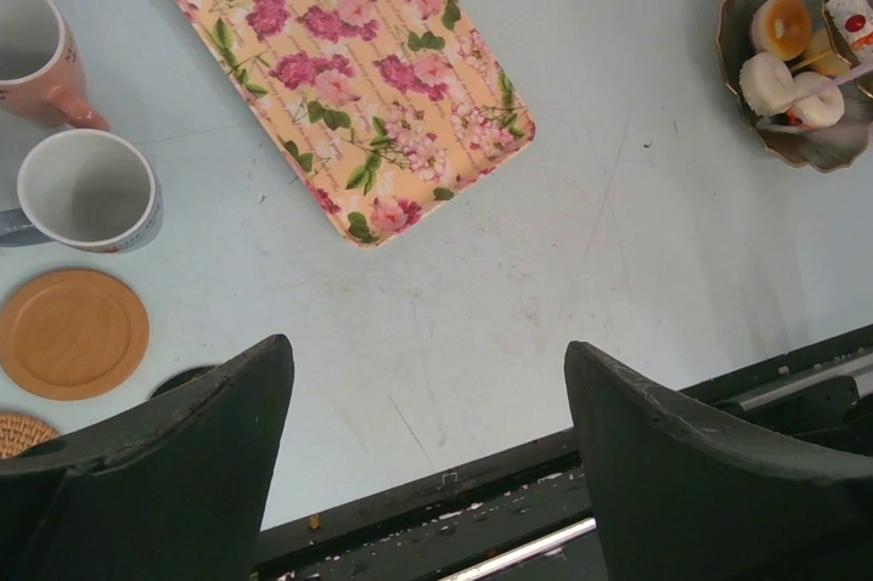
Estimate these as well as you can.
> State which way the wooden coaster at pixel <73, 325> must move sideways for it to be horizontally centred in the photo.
Right
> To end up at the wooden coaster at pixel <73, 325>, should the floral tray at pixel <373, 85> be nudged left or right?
Left
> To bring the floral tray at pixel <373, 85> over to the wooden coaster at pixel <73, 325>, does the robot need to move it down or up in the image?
Down
